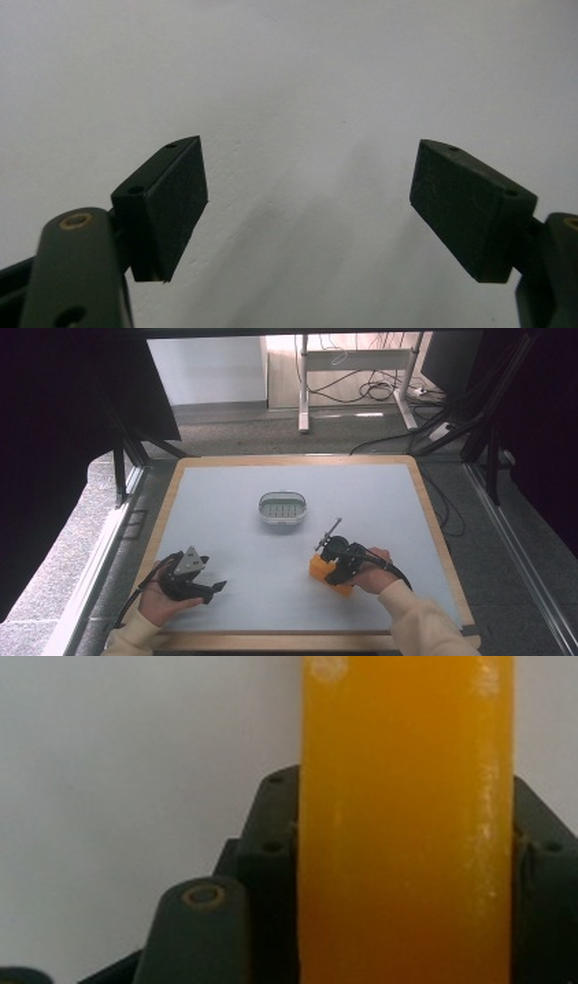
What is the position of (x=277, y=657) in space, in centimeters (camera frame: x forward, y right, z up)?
(13.5, -0.3, 4.2)

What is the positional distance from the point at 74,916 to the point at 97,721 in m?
0.052

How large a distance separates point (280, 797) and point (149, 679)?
2.58 inches

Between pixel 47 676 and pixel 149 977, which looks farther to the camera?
pixel 47 676

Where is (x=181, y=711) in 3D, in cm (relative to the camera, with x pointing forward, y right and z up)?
(14.0, -2.7, 2.8)

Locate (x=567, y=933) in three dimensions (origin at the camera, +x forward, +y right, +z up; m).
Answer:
(0.071, 0.038, -0.016)

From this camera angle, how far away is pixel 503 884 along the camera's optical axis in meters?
0.057

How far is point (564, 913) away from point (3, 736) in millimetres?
139

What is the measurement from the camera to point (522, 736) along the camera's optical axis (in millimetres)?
129

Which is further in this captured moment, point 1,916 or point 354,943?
point 1,916

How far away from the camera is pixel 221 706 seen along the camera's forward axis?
0.138 metres

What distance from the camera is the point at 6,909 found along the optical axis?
0.153 metres

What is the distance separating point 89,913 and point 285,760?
2.60 inches

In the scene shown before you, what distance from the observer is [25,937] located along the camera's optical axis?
0.153 metres

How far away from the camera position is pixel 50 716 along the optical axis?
0.144 m

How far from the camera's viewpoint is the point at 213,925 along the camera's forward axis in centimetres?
6.7

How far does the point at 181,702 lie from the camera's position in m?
0.139

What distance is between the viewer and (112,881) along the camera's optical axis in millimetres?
148

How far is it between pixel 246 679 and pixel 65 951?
8.7 cm

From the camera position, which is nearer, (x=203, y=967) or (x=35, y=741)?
(x=203, y=967)

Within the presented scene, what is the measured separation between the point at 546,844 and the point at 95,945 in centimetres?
12.1
